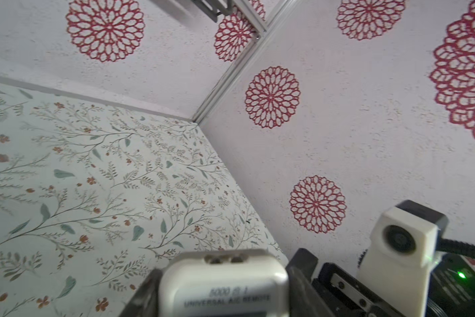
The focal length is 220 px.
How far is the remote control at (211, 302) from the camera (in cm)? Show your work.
Physical size ≈ 4.7 cm
Opposite edges: (158, 302), (288, 302)
Apparent size = 288 - 158 = 130 px
Depth = focal length · physical size / apparent size = 220 · 4.7 / 130 = 8.0 cm
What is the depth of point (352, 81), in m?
0.68
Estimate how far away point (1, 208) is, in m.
0.30
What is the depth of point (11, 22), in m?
0.42
